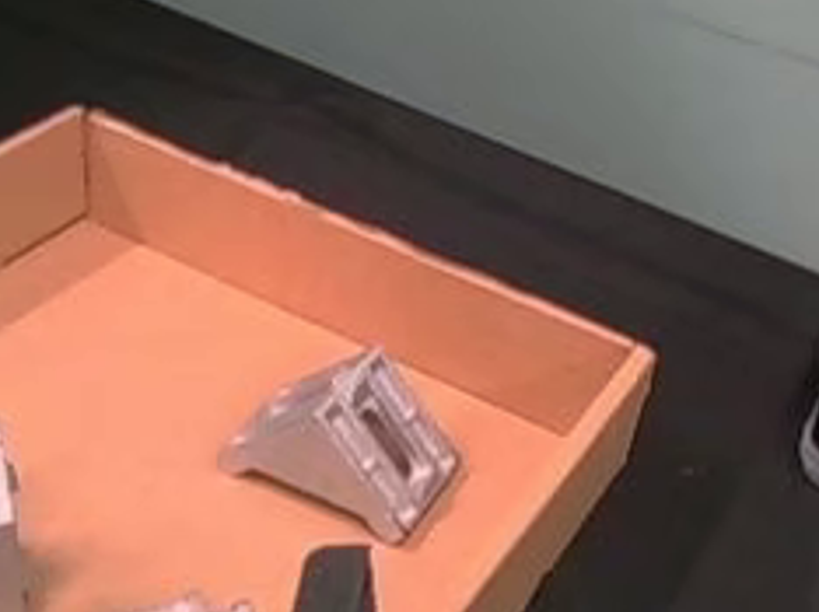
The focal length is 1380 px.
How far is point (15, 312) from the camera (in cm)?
40.3
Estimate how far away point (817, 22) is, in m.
0.75
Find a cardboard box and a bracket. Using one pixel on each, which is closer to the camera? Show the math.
Cardboard box: pixel (89, 285), depth ~ 42.0 cm
Bracket: pixel (348, 435), depth ~ 34.6 cm
Depths: 34.6 < 42.0
Closer: bracket
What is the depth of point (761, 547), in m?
0.37
